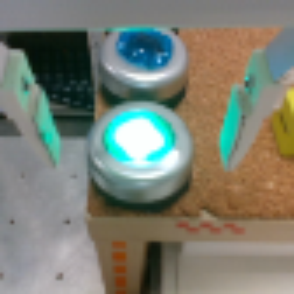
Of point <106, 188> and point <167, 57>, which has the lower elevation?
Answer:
point <106, 188>
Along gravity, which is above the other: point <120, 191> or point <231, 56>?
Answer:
point <120, 191>
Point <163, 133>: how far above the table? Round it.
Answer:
about 4 cm
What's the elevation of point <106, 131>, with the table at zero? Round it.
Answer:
about 4 cm
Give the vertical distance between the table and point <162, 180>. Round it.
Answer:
about 3 cm
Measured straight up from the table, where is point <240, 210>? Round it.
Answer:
about 0 cm
